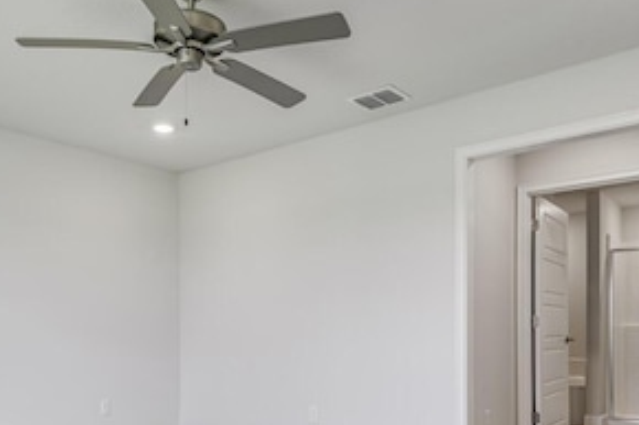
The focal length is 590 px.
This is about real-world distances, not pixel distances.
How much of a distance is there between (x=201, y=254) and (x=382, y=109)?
7.08ft

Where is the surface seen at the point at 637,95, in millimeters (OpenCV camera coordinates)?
(1642, -566, 3487)

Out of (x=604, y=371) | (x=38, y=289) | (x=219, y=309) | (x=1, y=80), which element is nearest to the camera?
(x=1, y=80)

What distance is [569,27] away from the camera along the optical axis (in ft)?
10.7

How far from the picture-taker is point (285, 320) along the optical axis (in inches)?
187

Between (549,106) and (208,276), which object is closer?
(549,106)

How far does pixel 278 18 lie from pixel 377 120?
1.64 metres

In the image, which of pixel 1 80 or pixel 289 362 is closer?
pixel 1 80

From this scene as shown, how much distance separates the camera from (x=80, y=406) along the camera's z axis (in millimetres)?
4449

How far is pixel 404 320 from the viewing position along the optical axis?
412cm

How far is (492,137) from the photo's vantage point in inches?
156

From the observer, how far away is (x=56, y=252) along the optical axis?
4518 millimetres

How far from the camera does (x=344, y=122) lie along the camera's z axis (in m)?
4.52

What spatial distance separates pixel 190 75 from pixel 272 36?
4.27 feet

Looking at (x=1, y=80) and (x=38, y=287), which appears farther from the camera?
(x=38, y=287)

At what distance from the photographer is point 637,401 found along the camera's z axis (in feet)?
22.9

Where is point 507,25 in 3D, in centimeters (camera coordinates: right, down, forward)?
(88, -87, 321)

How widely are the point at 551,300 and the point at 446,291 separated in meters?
1.88

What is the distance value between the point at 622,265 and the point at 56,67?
21.5ft

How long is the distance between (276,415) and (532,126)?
9.17 feet

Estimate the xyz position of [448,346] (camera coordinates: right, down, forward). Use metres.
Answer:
(0.82, 0.90, 3.89)

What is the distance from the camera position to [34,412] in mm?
4125

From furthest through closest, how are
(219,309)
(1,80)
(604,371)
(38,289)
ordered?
(604,371)
(219,309)
(38,289)
(1,80)
